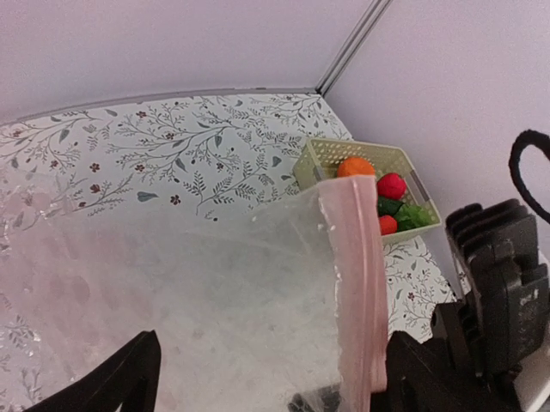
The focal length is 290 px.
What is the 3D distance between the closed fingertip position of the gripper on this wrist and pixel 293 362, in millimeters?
326

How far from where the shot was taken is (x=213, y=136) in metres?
0.534

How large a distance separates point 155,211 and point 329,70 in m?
0.634

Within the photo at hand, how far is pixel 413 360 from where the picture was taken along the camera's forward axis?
73 mm

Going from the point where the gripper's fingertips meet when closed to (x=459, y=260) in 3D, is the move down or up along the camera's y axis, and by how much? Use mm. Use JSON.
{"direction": "up", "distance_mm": 35}

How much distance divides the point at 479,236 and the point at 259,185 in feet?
1.515

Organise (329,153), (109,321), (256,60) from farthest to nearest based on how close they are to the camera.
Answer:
(256,60)
(329,153)
(109,321)

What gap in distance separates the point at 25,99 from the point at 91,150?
0.176 m

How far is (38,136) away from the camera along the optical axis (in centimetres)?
37.7

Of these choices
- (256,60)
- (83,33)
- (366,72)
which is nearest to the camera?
(83,33)

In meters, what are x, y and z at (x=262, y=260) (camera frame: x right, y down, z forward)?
(-0.015, 0.088, 0.439)

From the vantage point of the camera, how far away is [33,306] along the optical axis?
26.4cm

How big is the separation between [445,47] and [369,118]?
0.943 feet

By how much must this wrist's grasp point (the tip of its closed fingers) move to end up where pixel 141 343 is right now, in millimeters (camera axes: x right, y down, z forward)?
(-43, -6, -12)

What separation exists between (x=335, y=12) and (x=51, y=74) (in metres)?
0.614

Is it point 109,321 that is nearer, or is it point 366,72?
point 109,321

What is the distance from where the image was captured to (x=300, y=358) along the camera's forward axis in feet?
1.234

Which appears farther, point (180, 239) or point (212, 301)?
point (180, 239)

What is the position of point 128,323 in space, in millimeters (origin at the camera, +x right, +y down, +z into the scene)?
(-178, 150, 313)

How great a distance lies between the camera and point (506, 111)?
17.91 inches

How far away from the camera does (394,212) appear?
0.573 meters

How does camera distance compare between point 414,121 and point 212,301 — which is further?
point 414,121

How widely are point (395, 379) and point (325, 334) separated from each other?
0.358m

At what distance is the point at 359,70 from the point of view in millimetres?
726

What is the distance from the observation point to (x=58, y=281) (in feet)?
0.974

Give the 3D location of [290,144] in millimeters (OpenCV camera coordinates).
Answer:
(37, -121, 608)

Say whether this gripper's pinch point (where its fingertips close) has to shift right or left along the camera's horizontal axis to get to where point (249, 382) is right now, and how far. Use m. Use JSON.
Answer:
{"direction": "left", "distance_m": 0.030}
